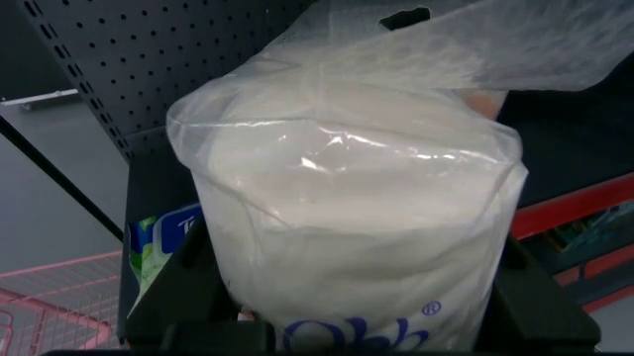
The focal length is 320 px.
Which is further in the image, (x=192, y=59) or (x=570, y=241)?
(x=570, y=241)

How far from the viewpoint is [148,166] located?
52.1cm

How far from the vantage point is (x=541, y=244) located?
2.769 ft

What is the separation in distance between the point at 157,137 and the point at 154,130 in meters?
0.015

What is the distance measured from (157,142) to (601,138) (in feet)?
2.314

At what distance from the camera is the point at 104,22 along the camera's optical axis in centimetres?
40.3

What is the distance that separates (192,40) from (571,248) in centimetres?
96.9

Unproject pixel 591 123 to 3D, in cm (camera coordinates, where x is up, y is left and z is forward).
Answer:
(10.0, -45.2, 52.3)

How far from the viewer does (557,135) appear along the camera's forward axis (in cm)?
50.5

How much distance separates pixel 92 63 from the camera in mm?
429

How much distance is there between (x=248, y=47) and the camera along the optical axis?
1.552 feet

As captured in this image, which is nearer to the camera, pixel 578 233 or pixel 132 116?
pixel 132 116

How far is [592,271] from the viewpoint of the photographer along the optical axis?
830 mm

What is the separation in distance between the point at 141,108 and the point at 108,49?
90 mm

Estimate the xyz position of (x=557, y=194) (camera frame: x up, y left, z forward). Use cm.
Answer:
(-1.3, -32.1, 42.5)

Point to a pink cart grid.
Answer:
[50, 296]

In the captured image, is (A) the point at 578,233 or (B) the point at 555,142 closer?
(B) the point at 555,142

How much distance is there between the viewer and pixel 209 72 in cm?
48.2
